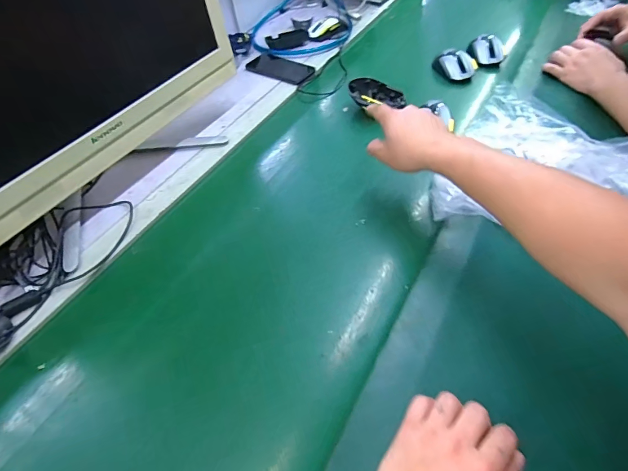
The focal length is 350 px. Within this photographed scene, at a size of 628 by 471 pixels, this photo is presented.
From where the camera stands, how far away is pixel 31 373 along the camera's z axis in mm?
457

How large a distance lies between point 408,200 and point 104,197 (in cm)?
51.7

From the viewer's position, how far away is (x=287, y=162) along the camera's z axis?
62.3cm

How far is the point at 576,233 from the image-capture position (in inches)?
11.98

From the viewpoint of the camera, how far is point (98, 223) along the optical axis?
556mm

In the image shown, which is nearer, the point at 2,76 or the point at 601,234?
the point at 601,234

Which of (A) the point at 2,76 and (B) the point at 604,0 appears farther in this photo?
(B) the point at 604,0

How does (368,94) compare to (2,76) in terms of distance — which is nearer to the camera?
(2,76)

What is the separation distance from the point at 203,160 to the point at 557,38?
34.55 inches

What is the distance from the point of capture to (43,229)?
0.523m

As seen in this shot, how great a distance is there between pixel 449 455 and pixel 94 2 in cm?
83.4

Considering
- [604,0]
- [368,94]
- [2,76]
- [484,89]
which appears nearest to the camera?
[2,76]

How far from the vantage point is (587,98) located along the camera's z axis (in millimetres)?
675

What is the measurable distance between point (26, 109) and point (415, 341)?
63.3 centimetres

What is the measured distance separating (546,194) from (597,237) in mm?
55

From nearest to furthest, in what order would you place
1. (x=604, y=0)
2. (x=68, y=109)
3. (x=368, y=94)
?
(x=68, y=109), (x=368, y=94), (x=604, y=0)

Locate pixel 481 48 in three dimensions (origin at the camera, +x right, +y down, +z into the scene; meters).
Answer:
(0.371, -0.414, 0.771)

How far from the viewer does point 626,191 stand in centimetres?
48.5

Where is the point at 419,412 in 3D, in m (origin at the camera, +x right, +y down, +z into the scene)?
(0.103, 0.172, 0.339)

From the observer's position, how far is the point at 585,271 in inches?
11.97

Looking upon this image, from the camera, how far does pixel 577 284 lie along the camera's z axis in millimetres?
318

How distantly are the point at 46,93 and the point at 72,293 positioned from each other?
0.316m

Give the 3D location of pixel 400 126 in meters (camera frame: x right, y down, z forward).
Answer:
(0.115, -0.144, 0.462)
